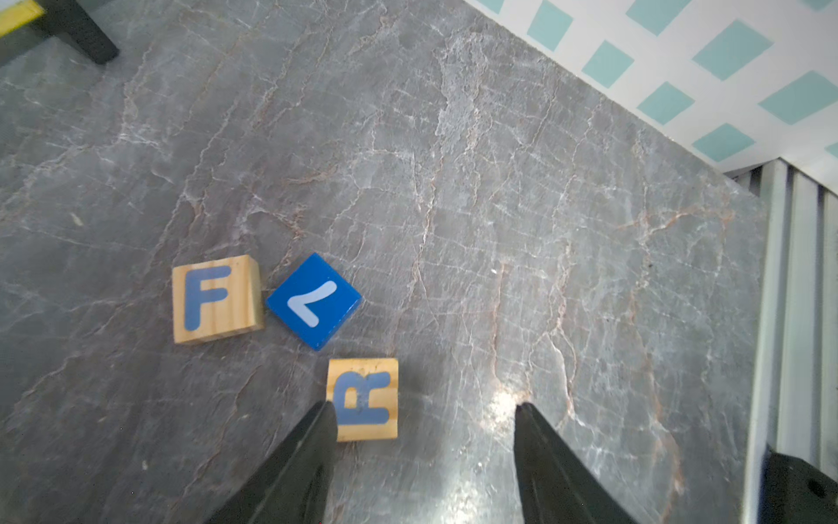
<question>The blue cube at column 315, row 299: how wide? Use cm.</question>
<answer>3.1 cm or so.</answer>
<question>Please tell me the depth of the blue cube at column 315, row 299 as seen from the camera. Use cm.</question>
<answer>It's 12.9 cm away.</answer>
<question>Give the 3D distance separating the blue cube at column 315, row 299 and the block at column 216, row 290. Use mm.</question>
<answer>I get 40 mm.</answer>
